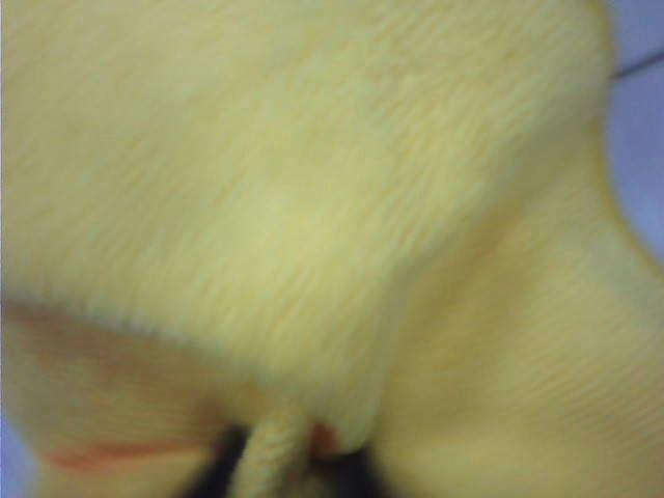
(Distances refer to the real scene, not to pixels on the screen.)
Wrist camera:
<question>The spot at 446,383 and the spot at 312,381: distance? Roughly is fine.</question>
<answer>31 mm</answer>
<question>Estimate depth: the spot at 406,27. Roughly is fine.</question>
<answer>107 mm</answer>
<question>how far away is the spot at 196,71 from the spot at 73,241
Roughly is fine.</question>
<answer>45 mm</answer>
<question>depth from camera for the spot at 73,241
Roughly is fine.</question>
<answer>99 mm</answer>
<question>If I'm looking through this camera, how far away is the spot at 243,265? Roughly is fine.</question>
<answer>100 mm</answer>
<question>In the actual world, the spot at 516,258 is how far from the spot at 243,265? Roughly is fine.</question>
<answer>63 mm</answer>
